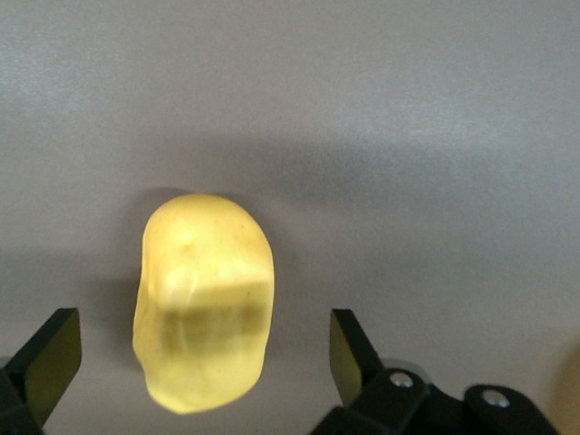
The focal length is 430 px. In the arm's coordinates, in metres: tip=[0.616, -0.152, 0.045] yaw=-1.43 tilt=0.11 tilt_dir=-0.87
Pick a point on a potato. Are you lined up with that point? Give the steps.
Potato: pixel (203, 317)
Spot straight below the gripper: (205, 337)
Offset right in the picture ≈ 0.000 m
Offset up in the picture ≈ 0.011 m
Picture right, in the arm's axes = (cos(yaw), sin(yaw)) = (cos(-1.43), sin(-1.43)) = (0.140, -0.990)
Picture up, in the arm's axes = (-sin(yaw), cos(yaw)) = (0.990, 0.140)
Move = offset right × picture right + offset up × picture up = 0.000 × (0.140, -0.990) + 0.011 × (0.990, 0.140) = (0.011, 0.002) m
Goal = tip + move = (0.616, -0.152) + (0.011, 0.002) = (0.627, -0.150) m
Distance to move = √(0.011² + 0.002²) = 0.011 m
Lined up (within 0.02 m)? 0.011 < 0.02, so yes
